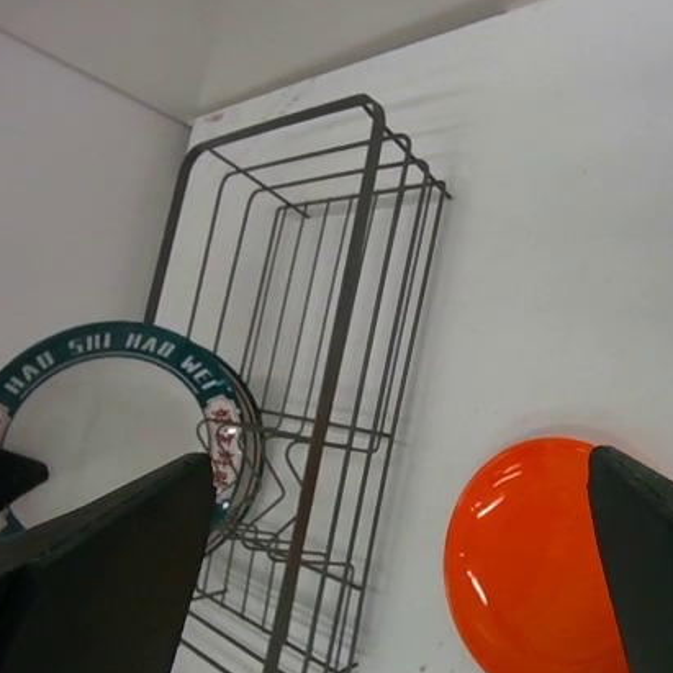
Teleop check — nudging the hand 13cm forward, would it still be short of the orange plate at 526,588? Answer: no
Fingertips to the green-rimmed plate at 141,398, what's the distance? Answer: Something like 37.4cm.
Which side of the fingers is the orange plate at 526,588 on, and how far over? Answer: Roughly 6.8cm right for the orange plate at 526,588.
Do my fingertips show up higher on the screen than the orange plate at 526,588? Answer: Yes.
